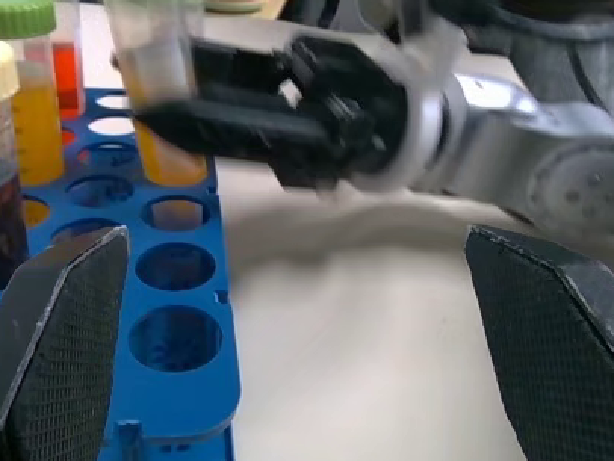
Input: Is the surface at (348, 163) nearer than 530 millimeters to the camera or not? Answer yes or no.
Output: yes
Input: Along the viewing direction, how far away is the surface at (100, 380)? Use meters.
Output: 0.085 meters
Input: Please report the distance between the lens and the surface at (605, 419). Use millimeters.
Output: 69 millimeters
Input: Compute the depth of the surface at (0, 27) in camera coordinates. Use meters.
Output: 0.203 meters
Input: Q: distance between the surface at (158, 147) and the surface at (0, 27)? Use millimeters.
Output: 75 millimeters
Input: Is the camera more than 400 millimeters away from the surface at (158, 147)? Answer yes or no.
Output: no
